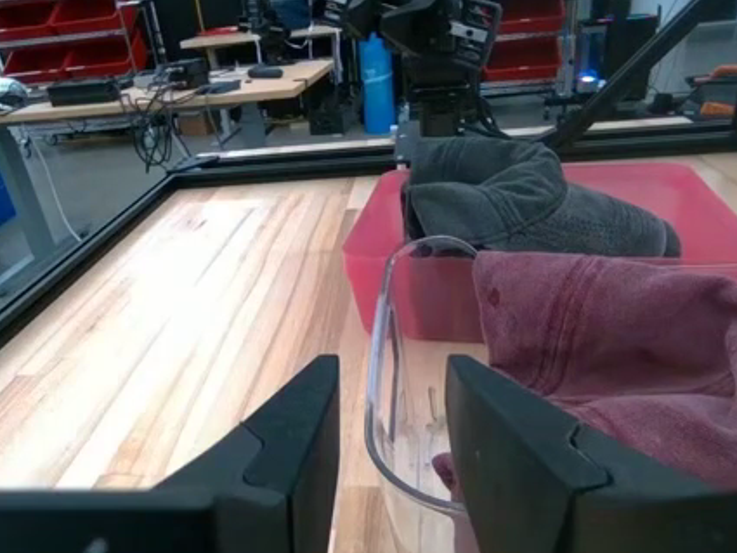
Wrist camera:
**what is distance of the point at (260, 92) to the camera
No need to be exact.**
Depth: 199 cm.

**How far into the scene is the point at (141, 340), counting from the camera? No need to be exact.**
43 cm or so.

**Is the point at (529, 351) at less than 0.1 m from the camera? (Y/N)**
N

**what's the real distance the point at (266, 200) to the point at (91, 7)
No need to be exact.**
Approximately 460 cm.

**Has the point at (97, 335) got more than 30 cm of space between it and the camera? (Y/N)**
Y

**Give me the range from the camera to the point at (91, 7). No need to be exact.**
That's 430 cm.

